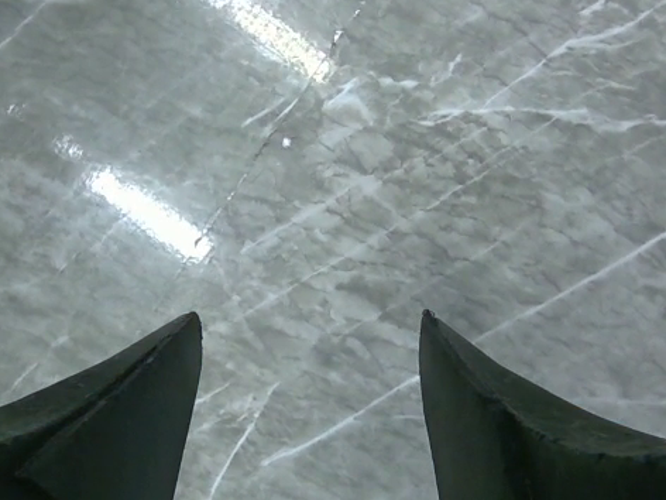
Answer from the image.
Quick check: how far is the point at (202, 469) from the point at (569, 41), in centimeters?
=> 29.1cm
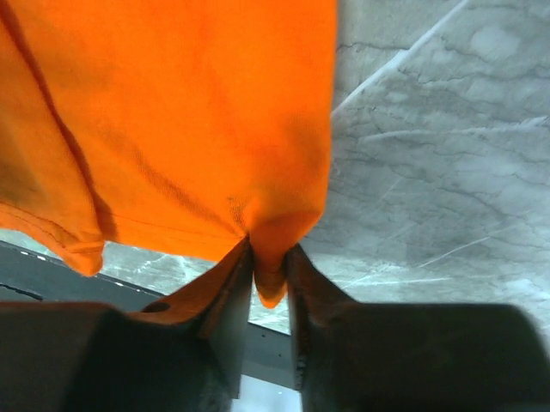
Quick check: how far is the point at (191, 229) from the point at (273, 215), in centimeters?
=> 4.3cm
